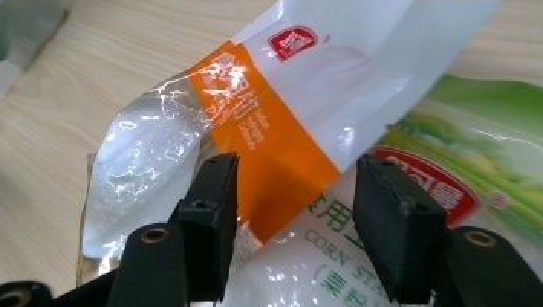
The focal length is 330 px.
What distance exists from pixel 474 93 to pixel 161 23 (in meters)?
0.236

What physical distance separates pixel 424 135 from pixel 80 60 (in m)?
0.296

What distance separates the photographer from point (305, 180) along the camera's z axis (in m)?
0.131

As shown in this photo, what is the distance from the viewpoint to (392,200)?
3.03 inches

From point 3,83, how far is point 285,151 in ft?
1.048

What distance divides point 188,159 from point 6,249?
7.10 inches

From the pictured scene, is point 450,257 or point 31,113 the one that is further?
point 31,113

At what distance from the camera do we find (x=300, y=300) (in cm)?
10.7

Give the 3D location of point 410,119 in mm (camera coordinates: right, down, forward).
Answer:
(55, -13, 133)

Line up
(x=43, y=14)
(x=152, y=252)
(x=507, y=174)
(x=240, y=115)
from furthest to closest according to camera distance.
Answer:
1. (x=43, y=14)
2. (x=240, y=115)
3. (x=507, y=174)
4. (x=152, y=252)

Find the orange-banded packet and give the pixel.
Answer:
(262, 115)

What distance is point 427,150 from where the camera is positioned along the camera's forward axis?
0.413ft

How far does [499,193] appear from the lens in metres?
0.112

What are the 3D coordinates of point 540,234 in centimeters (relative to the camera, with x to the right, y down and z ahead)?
(8.3, 2.5, 10.4)

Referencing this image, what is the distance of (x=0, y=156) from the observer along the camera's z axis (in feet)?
0.923

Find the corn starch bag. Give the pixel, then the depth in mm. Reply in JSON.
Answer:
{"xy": [476, 193], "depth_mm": 115}

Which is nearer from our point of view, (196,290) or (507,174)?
(196,290)

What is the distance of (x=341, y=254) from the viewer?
0.116 m

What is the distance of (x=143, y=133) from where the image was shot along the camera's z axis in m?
0.173
